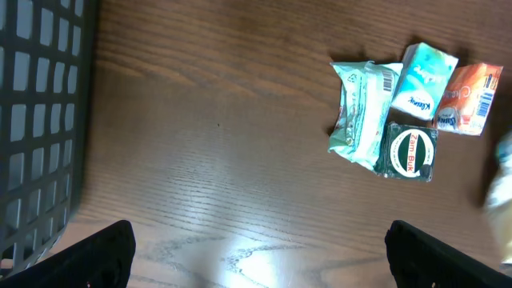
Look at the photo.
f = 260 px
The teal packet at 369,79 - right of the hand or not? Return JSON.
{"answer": true}
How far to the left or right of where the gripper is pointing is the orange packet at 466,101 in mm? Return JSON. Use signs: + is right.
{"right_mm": 224}
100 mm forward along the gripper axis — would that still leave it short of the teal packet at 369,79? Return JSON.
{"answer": true}
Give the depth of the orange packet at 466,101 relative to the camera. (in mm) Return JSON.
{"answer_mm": 275}
